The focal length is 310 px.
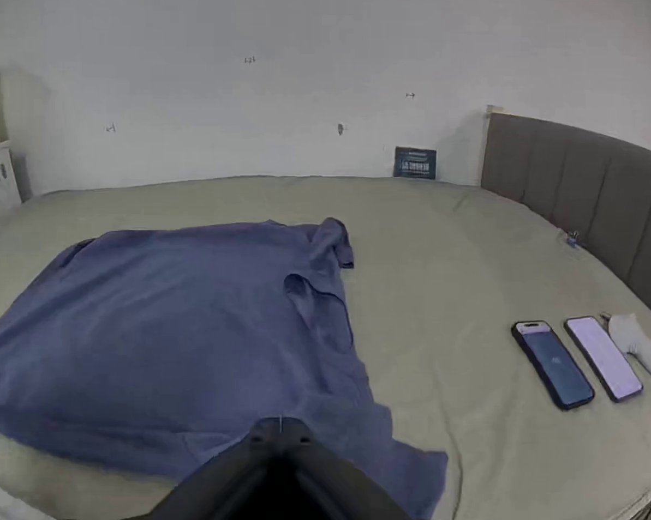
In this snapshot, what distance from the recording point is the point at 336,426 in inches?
10.01

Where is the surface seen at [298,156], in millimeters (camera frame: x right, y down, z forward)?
(-98, -412, 1185)

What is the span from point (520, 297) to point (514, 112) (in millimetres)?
1089

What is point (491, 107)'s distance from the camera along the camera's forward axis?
1052 mm

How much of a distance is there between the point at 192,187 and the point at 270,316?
2.648ft

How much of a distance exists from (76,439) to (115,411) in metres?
0.051

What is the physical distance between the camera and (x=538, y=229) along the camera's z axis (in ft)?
2.177

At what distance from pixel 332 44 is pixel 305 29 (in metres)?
0.113

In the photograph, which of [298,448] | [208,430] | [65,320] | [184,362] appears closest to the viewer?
[298,448]

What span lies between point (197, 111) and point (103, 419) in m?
1.169

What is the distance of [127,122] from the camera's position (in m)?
1.054

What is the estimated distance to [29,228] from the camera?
66.6 centimetres

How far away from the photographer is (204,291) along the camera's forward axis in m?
0.422

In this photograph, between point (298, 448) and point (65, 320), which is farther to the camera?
point (65, 320)

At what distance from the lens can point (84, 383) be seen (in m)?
0.251

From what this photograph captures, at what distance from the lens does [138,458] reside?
0.635 ft

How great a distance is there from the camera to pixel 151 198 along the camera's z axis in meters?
0.893

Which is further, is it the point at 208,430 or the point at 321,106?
the point at 321,106

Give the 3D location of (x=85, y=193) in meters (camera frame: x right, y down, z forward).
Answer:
(-0.990, -0.307, 1.023)

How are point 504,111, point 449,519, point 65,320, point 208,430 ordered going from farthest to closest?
1. point 504,111
2. point 65,320
3. point 208,430
4. point 449,519

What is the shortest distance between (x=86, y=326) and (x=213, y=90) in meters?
1.039

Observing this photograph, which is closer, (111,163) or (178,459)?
(178,459)

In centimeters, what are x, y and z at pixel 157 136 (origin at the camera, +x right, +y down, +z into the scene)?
(-67.4, -53.0, 109.9)
